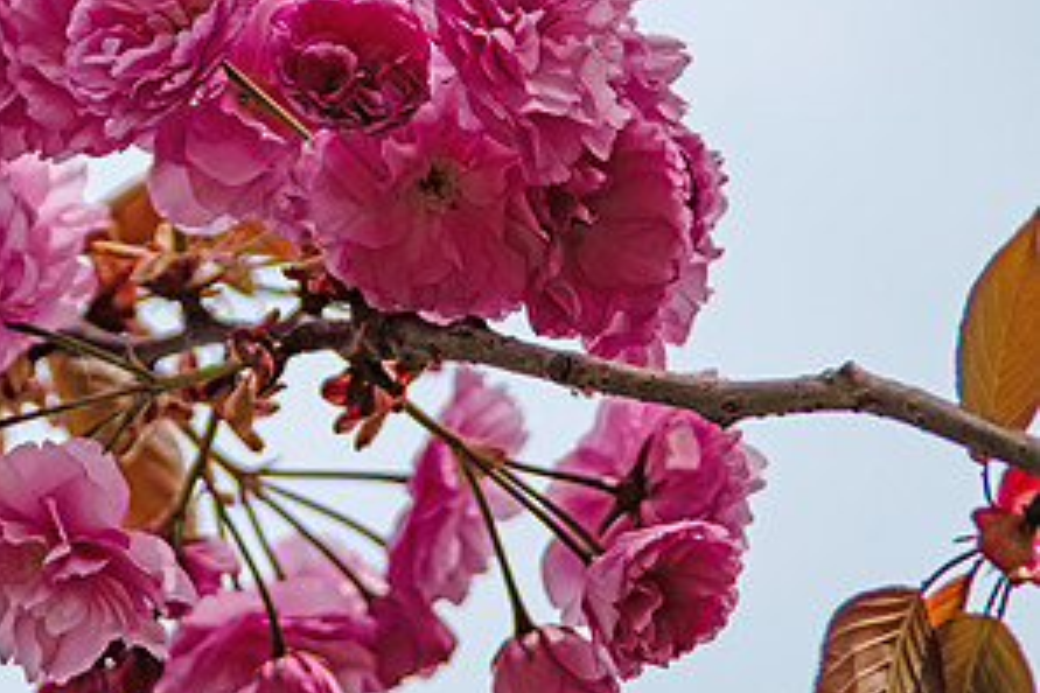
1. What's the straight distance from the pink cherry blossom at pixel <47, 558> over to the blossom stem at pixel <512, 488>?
9.3 centimeters
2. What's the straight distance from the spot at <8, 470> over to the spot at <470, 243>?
9.1 centimeters
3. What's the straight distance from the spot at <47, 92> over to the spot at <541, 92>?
9.0 centimeters
